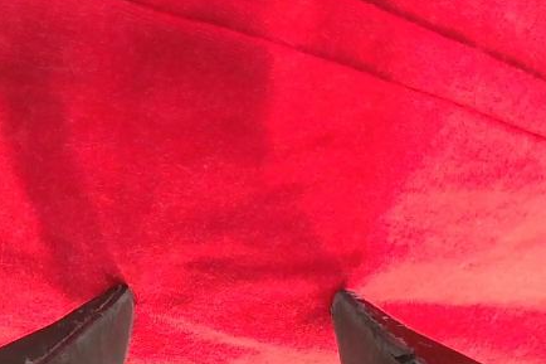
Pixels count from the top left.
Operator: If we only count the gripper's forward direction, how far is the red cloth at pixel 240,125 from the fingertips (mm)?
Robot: 18 millimetres
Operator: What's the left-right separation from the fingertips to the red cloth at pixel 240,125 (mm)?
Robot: right 3 millimetres
